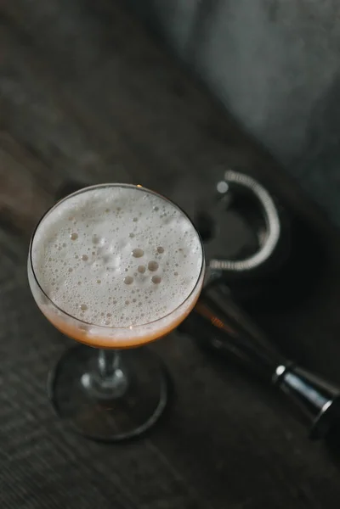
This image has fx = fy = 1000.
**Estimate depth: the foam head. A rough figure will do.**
516 mm

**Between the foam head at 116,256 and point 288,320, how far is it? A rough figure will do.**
146 mm

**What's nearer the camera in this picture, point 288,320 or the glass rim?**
The glass rim

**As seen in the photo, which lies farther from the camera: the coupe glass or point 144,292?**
The coupe glass

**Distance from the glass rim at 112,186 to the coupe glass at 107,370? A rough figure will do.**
123 mm

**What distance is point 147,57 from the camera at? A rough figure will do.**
732 mm

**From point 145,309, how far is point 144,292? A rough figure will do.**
10 mm

